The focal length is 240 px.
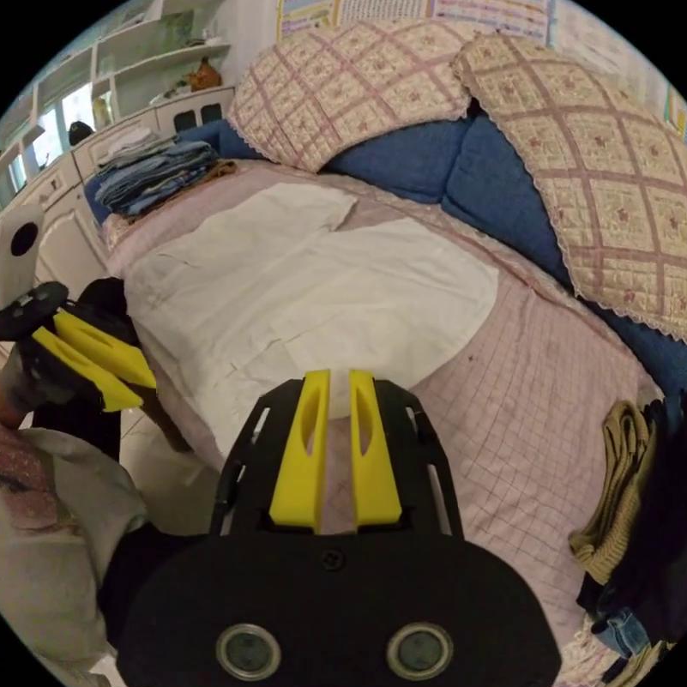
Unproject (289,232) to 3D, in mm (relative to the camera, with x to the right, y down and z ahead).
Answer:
(-109, -226, 458)

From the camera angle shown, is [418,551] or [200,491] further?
[200,491]

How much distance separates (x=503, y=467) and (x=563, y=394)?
18.0cm

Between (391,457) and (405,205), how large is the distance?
2.203 ft

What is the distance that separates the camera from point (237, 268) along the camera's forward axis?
15.45 inches

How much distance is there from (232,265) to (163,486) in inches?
36.32

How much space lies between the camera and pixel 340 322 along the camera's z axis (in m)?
0.324

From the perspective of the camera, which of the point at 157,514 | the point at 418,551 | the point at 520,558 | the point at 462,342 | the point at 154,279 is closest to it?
the point at 418,551

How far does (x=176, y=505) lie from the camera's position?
0.663 metres

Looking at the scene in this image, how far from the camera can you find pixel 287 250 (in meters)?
0.422

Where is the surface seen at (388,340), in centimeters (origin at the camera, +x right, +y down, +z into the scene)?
(5.9, -0.4, 31.0)

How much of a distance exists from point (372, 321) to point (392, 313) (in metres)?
0.034

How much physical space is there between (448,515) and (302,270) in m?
0.385

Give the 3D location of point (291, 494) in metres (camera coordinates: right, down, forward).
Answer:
(-0.015, 0.042, 0.059)

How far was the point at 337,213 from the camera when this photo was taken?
1.675 feet

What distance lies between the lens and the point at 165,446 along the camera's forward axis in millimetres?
770

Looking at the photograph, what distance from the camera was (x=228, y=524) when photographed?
52 mm

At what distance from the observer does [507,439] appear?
23.5cm

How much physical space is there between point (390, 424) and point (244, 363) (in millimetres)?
241

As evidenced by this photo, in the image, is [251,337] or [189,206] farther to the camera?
[189,206]

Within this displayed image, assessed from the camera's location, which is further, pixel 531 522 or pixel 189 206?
pixel 189 206

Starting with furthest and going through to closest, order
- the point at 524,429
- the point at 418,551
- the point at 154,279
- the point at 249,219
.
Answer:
1. the point at 249,219
2. the point at 154,279
3. the point at 524,429
4. the point at 418,551

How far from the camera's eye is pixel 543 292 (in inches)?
15.13
